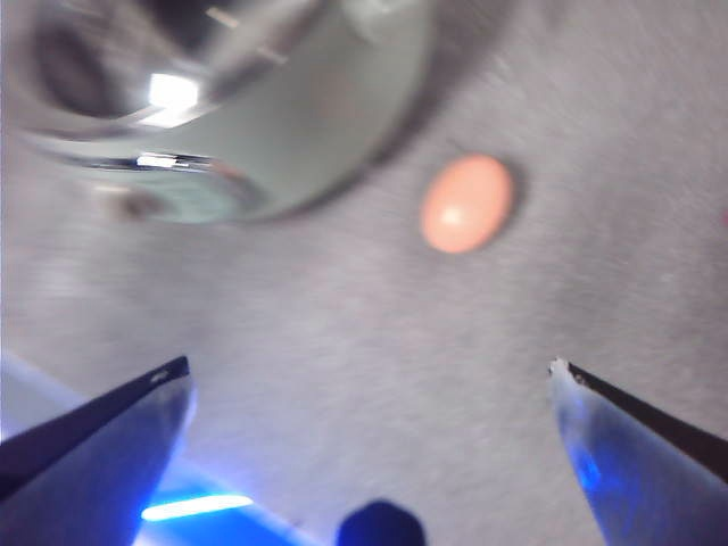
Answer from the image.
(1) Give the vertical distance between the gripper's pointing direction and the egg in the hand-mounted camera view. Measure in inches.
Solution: Up: 0.2in.
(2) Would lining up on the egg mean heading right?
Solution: Yes.
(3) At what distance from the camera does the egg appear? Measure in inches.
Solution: 11.1in.
